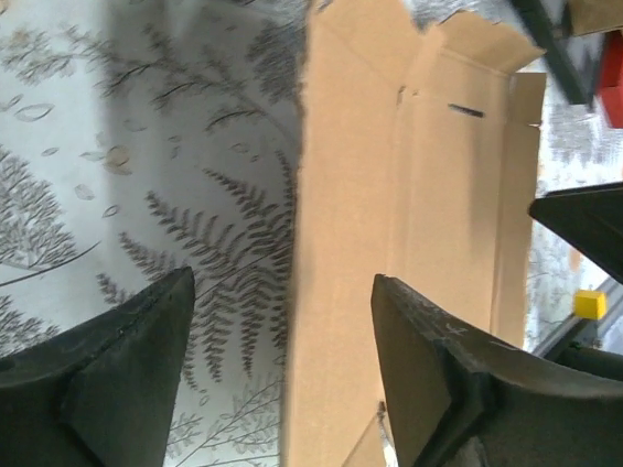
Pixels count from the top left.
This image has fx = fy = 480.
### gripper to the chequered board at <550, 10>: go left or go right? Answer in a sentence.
I'd say right.

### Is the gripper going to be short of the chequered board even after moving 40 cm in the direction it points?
No.

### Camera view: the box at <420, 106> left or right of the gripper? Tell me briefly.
Right!

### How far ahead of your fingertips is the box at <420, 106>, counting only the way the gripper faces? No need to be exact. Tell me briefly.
Roughly 17 cm.

